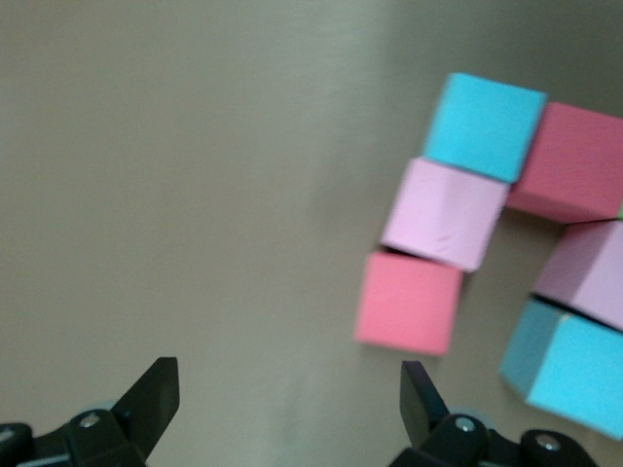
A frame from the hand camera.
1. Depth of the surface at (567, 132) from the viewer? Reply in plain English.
Along the camera's viewing axis, the surface at (567, 132) is 24.0 centimeters out.
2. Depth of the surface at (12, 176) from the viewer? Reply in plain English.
Along the camera's viewing axis, the surface at (12, 176) is 36.4 centimeters out.
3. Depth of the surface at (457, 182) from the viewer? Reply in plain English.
Along the camera's viewing axis, the surface at (457, 182) is 25.1 centimeters out.
